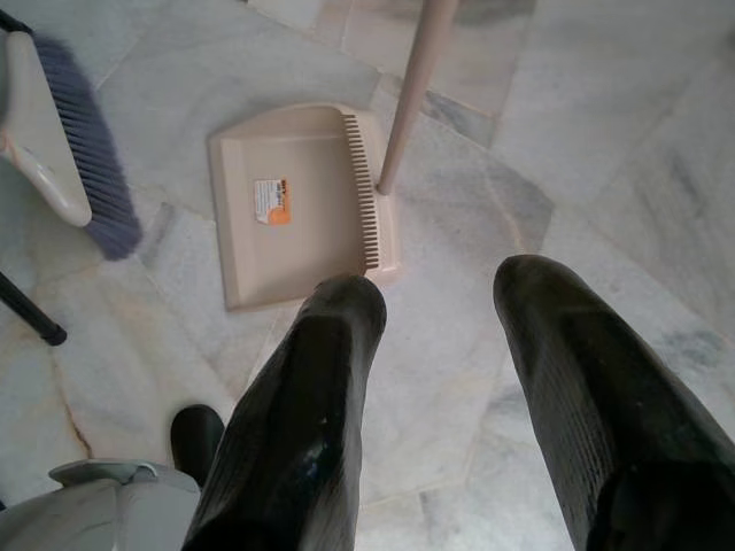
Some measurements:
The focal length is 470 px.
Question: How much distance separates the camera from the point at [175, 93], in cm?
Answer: It's 67.1 centimeters away.

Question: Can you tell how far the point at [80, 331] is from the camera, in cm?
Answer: Roughly 61.8 centimeters.

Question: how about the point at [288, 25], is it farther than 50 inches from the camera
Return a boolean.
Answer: false

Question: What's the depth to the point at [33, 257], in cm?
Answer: About 62.0 centimeters.

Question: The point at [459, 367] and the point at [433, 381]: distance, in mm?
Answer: 44 millimeters or so.

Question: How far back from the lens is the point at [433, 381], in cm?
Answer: 66.4 centimeters, roughly.

